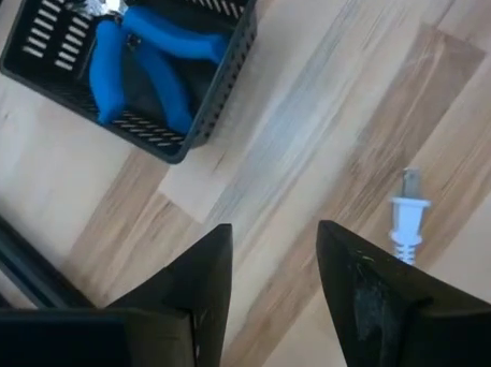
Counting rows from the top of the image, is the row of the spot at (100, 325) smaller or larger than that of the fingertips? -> larger
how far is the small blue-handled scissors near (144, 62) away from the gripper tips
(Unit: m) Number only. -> 0.18
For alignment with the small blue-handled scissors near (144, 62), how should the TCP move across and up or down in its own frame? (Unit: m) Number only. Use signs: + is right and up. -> -0.08, 0.05
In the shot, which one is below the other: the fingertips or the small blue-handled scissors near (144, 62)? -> the fingertips
